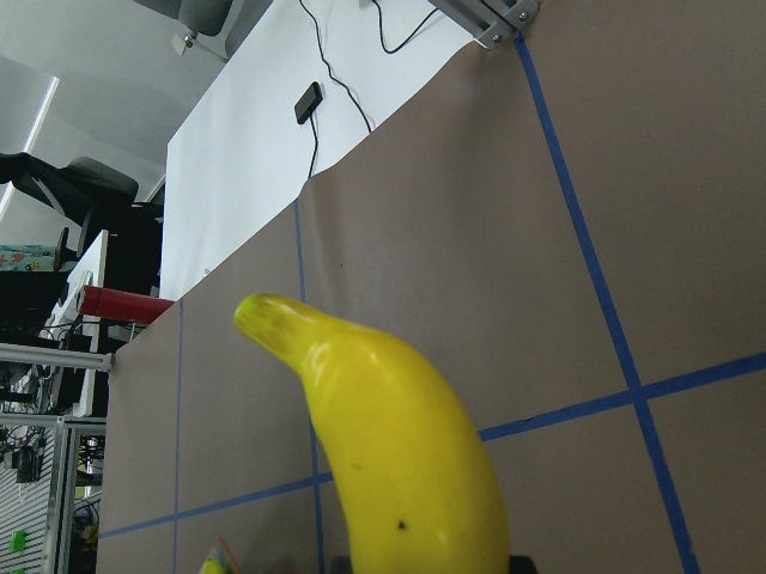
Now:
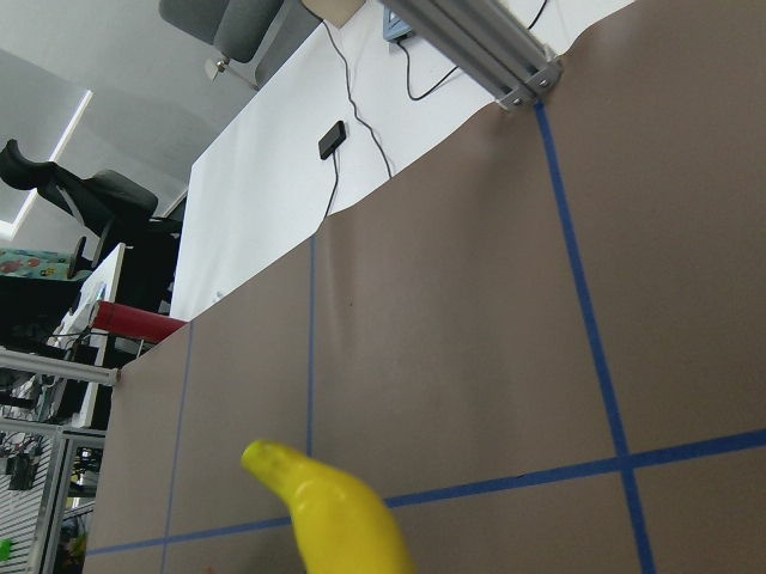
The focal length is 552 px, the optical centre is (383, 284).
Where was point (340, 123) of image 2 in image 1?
[315, 85]
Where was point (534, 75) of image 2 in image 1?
[512, 8]
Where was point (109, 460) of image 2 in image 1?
[112, 444]
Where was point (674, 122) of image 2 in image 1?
[661, 41]
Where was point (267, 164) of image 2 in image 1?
[244, 134]
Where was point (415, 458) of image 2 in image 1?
hidden
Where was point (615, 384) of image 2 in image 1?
[616, 316]
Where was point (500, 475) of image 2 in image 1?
[505, 418]
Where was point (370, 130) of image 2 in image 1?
[346, 89]
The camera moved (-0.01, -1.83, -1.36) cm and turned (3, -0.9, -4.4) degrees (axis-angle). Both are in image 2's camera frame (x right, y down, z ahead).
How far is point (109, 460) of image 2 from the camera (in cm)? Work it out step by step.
In image 1: (112, 444)
Lens distortion: small
With the camera's turn undone = (112, 444) rotated by (-3, 0.9, 4.4) degrees = (106, 453)
Shift in y = 453 − 460 = -7 px, too small to triangulate
Depth by eye ≈ 123.8 cm
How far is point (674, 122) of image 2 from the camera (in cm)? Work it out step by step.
In image 1: (661, 41)
Lens distortion: small
With the camera's turn undone = (661, 41) rotated by (-3, 0.9, 4.4) degrees = (683, 95)
Shift in y = 95 − 122 = -27 px
Pixels from centre = 95 − 284 = -189 px
Depth = (focal length × move down − pixels from centre × move ahead) ÷ shift = (552 × (-1.83) − (-189) × (-1.36)) ÷ (-27) = (-1010.16 − 257.04) ÷ (-27) = -1267.2 ÷ (-27) = 46.9 cm
